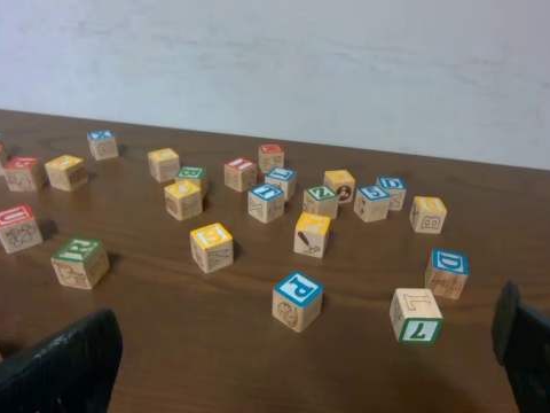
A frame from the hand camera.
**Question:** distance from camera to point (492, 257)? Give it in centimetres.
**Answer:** Point (492, 257) sits 38.1 centimetres from the camera.

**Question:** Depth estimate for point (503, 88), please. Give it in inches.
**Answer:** The z-distance from the camera to point (503, 88) is 20.5 inches.

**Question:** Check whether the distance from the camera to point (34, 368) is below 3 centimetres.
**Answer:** no

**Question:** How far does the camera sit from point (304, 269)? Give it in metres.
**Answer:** The camera is separated from point (304, 269) by 0.358 metres.

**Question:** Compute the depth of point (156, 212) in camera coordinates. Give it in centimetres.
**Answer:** From the lens, point (156, 212) is about 43.0 centimetres away.

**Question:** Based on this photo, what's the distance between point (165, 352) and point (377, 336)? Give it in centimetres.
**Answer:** Point (165, 352) and point (377, 336) are 16.3 centimetres apart.

